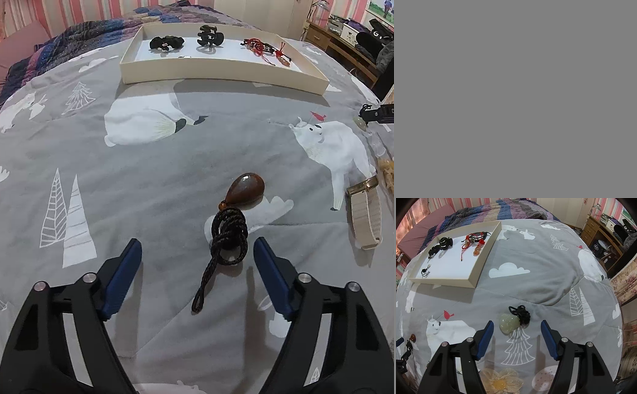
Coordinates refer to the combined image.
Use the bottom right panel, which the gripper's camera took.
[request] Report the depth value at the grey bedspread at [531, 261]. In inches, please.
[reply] That's 8 in.
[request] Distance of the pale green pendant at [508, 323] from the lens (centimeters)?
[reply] Roughly 14 cm from the viewpoint.
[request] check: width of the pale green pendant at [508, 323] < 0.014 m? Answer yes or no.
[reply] no
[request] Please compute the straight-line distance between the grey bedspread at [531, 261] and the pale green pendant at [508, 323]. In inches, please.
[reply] 5 in
